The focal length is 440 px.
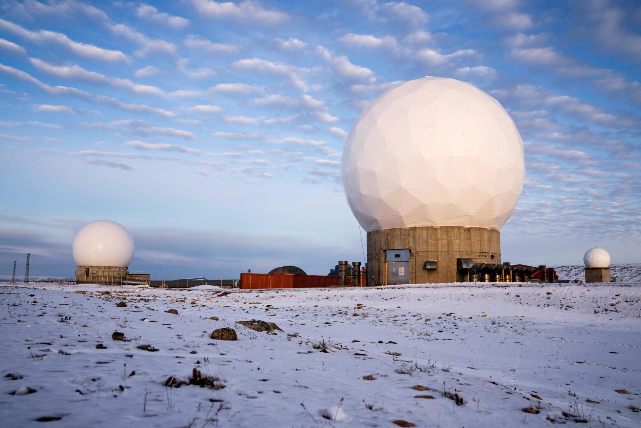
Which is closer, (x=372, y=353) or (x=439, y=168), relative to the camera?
(x=372, y=353)

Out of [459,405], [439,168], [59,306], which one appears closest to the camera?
[459,405]

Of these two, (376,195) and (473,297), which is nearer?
(473,297)

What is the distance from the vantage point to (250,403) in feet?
13.0

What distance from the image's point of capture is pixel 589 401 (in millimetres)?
5512

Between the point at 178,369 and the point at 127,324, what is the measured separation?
3.62m

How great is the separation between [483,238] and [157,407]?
33292mm

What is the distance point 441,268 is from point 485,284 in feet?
28.6

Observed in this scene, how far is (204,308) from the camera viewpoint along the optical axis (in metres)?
16.1

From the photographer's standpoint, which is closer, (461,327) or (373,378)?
(373,378)

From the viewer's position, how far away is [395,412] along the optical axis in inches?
163

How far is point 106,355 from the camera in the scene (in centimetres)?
522

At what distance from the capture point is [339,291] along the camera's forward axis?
2623 centimetres

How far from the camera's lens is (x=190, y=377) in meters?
4.50

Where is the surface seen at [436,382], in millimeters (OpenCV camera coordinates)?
(1470, 2133, 5543)

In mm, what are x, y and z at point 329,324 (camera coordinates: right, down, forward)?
(273, 3211, 12695)

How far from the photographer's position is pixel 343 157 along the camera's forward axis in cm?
3719

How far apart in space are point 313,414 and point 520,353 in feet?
23.9

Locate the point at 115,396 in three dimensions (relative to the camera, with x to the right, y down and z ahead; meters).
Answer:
(-1.76, 1.56, 3.75)

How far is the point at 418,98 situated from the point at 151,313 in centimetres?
2788

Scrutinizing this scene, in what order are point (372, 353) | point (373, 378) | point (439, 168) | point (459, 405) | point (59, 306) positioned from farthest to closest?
point (439, 168)
point (59, 306)
point (372, 353)
point (373, 378)
point (459, 405)

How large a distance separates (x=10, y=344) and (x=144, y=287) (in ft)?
139

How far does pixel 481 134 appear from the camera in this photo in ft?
105
